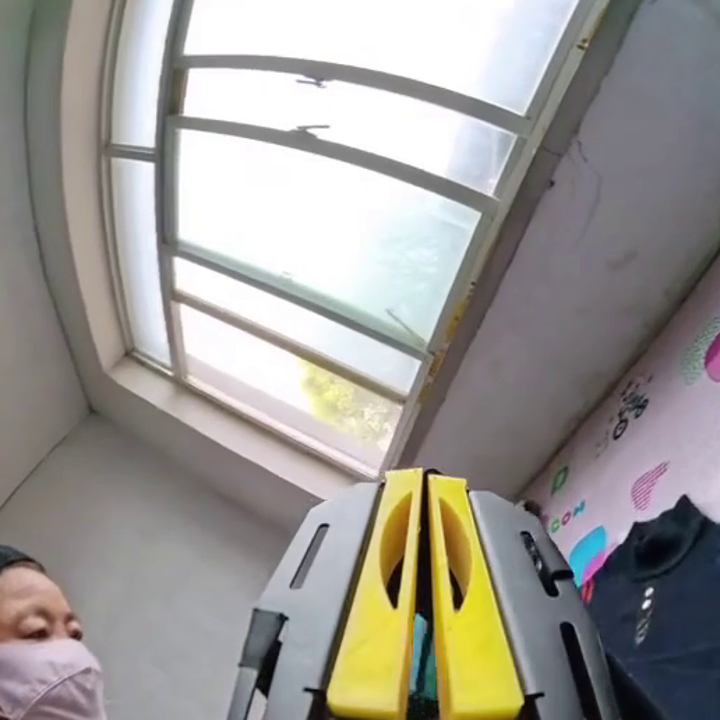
How far does the surface at (145,645) lie from the point of view of this shot? 1.79 m.
does the surface at (551,158) sit closer to the lens than the surface at (443,138) does Yes.
Determine the distance from the surface at (443,138) to the surface at (116,334). 2.10 m.
Which object, the surface at (116,334) or the surface at (410,438), has more distance to the camera? The surface at (116,334).
Compute the depth of the surface at (275,459) in camera coordinates. 2.13 m.
